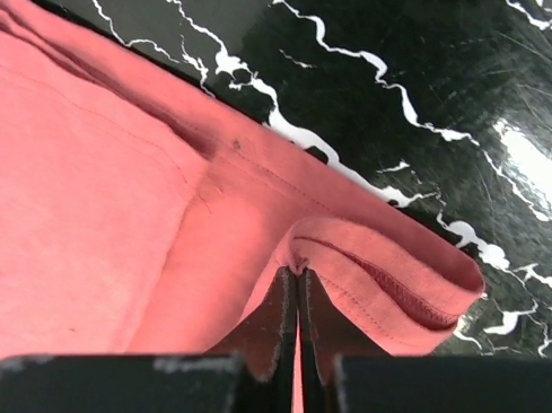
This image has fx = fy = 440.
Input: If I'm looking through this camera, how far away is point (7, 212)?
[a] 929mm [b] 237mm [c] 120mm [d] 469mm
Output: [b]
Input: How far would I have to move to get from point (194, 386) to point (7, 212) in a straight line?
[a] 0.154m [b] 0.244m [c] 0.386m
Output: [b]
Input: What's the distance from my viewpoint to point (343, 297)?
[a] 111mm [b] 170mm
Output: [b]
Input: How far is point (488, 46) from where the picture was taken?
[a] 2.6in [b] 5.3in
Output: [b]
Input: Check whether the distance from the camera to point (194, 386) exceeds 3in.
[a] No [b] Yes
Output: [a]
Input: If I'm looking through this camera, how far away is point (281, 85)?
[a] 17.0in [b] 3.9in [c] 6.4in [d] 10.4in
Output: [c]
